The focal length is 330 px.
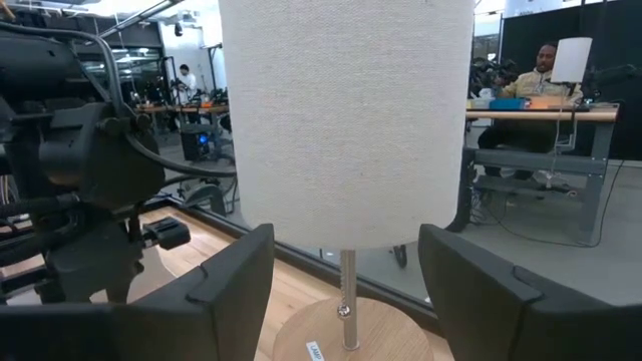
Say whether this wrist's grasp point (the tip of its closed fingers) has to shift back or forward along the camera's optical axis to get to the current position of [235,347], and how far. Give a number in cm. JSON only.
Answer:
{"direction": "back", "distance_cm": 4.1}

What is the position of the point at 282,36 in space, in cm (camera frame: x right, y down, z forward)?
(-2.0, -7.7, 17.1)

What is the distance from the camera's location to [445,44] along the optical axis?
0.562 ft

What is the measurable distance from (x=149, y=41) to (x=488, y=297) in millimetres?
5535

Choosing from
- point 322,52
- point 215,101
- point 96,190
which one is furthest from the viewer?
point 215,101

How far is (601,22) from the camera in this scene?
7.628 feet

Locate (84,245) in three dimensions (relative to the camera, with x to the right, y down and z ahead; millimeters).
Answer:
(-189, 51, 258)

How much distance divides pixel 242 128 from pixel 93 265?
165 mm

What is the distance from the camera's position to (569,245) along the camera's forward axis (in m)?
1.865

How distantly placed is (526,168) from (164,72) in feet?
15.309

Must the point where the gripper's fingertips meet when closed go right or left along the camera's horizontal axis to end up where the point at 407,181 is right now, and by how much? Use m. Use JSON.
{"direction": "right", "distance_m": 0.039}

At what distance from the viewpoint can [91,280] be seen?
0.245 meters

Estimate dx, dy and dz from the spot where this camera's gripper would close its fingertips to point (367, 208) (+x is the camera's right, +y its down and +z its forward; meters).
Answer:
(0.017, -0.003, 0.080)

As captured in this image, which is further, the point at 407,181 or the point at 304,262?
the point at 304,262

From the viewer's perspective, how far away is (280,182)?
0.195 metres

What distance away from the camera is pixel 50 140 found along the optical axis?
235 mm

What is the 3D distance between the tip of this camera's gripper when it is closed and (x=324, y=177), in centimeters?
8.2

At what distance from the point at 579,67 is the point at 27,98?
2378mm

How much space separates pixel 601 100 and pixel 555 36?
0.610 metres

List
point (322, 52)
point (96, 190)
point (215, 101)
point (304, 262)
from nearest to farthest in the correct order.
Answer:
1. point (322, 52)
2. point (96, 190)
3. point (304, 262)
4. point (215, 101)

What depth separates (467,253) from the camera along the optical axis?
0.083 m

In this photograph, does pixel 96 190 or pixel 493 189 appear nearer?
pixel 96 190

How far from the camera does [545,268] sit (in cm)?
167.7

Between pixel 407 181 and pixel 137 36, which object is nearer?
pixel 407 181

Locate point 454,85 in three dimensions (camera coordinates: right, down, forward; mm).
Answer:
(74, -53, 178)

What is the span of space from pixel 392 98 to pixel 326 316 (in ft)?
0.814

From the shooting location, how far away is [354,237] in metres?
0.194
